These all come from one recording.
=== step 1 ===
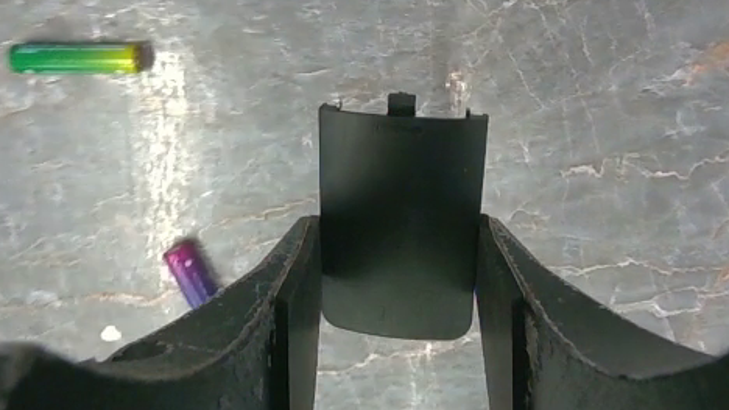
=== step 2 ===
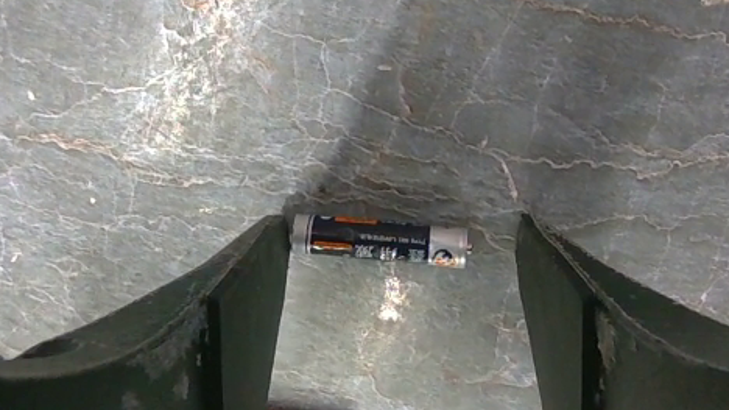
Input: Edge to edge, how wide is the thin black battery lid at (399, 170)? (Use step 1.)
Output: The breadth of the thin black battery lid at (399, 170) is about 36 millimeters.
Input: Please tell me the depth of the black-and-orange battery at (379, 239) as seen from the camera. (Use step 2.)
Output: The camera's distance to the black-and-orange battery at (379, 239) comes out to 145 millimeters.
